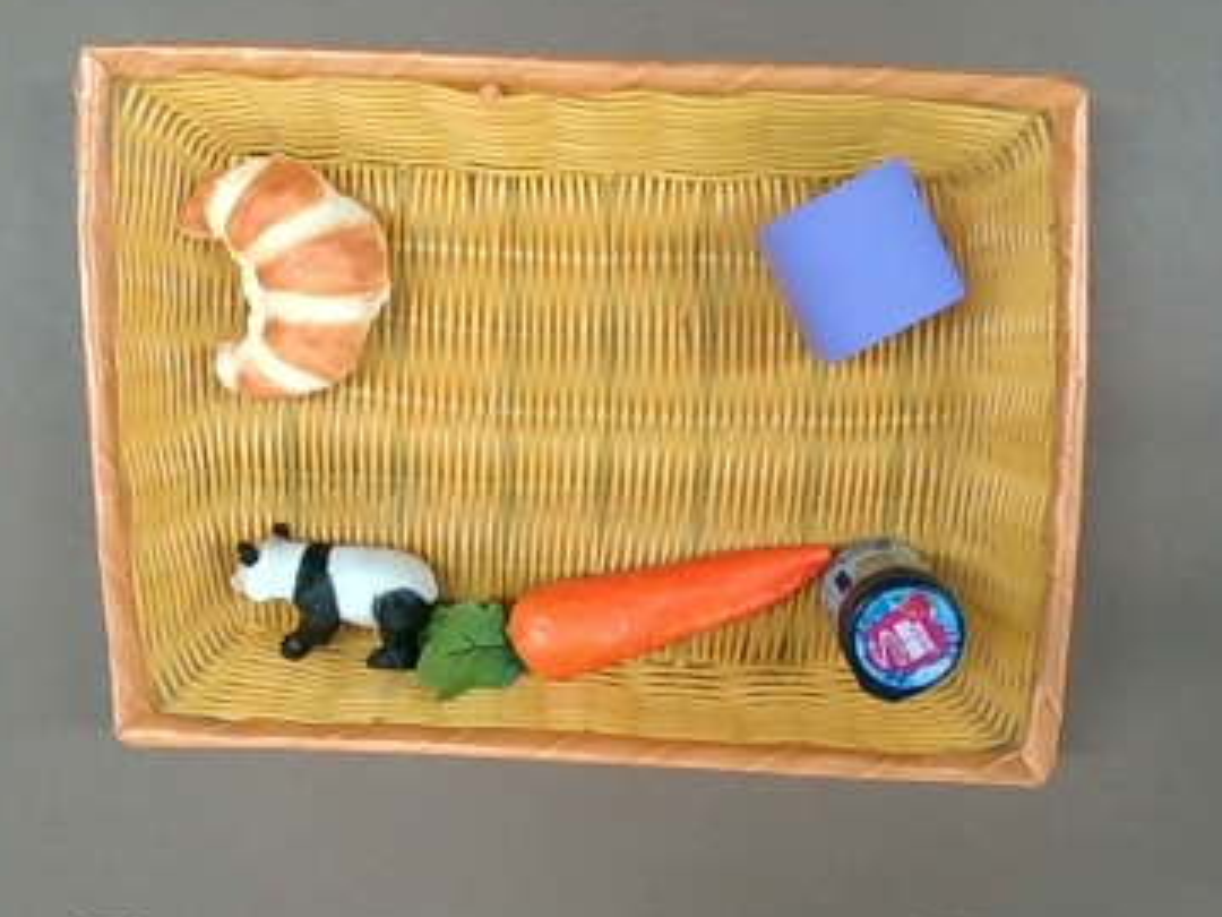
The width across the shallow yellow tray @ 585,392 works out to 0.278 metres.
